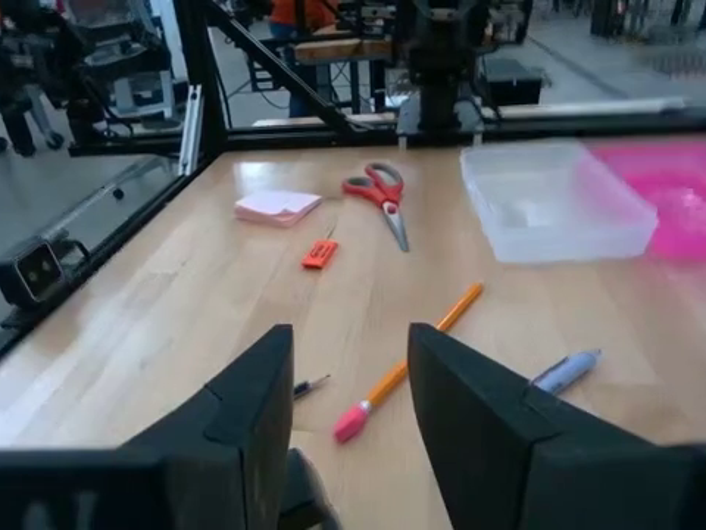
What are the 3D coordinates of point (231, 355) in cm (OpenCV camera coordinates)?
(-9.2, 6.8, 35.3)

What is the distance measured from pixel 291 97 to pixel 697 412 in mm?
691

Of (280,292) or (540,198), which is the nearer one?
(280,292)

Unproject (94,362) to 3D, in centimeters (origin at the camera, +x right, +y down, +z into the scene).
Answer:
(-19.9, 7.5, 35.2)

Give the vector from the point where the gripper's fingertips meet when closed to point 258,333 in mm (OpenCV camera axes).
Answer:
(-77, 35, 264)

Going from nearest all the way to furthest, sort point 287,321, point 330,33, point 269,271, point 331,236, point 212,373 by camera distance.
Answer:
point 212,373
point 287,321
point 269,271
point 331,236
point 330,33

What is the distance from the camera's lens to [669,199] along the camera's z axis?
19.50 inches

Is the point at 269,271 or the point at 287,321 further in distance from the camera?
the point at 269,271

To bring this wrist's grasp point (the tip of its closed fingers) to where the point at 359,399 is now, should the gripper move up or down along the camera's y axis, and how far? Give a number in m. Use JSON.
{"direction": "down", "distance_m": 0.069}

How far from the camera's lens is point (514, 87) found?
2558 millimetres

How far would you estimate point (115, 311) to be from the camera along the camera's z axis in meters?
0.410

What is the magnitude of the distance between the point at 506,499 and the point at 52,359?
0.391 metres

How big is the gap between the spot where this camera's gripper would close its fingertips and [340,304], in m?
0.293

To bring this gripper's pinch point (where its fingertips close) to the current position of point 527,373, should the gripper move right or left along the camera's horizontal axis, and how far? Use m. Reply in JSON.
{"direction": "right", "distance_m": 0.113}

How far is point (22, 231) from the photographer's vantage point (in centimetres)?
237.5

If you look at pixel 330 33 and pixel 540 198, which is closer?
pixel 540 198

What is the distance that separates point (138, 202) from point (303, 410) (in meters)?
0.443

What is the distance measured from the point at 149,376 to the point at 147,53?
0.817m

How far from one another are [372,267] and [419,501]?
0.767 ft

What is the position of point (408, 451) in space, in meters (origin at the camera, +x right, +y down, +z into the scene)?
(0.031, 0.107, 0.277)

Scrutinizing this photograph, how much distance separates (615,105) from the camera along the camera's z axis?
781 millimetres

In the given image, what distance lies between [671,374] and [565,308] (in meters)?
0.083

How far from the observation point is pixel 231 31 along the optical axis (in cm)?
70.3

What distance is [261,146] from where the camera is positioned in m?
0.779

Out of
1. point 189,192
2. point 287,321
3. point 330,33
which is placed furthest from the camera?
point 330,33

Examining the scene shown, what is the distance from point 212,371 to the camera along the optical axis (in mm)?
340

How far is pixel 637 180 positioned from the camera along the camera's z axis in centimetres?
54.2
